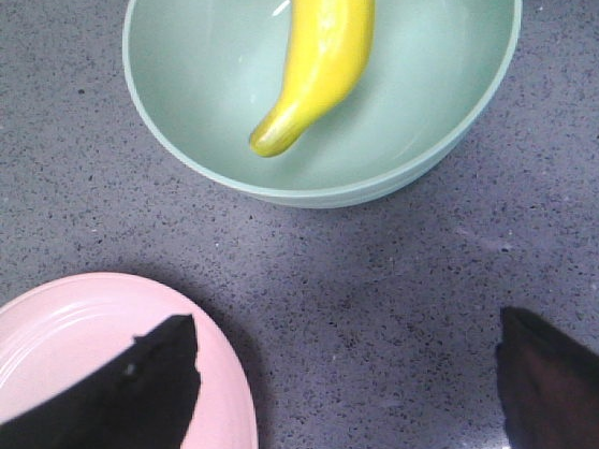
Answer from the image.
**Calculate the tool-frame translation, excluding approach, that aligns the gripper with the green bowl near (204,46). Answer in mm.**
78 mm to the left, then 59 mm up

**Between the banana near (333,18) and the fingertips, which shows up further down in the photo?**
the fingertips

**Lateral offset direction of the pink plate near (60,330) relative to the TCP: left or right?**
left

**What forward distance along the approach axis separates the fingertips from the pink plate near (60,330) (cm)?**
17.6 cm

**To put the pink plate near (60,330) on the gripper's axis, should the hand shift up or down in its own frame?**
down

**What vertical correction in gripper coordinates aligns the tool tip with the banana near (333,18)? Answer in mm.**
74 mm up

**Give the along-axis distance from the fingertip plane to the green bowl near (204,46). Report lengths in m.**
0.230 m

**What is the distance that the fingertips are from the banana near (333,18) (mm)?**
189 mm

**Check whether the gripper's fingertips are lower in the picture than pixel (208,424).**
no

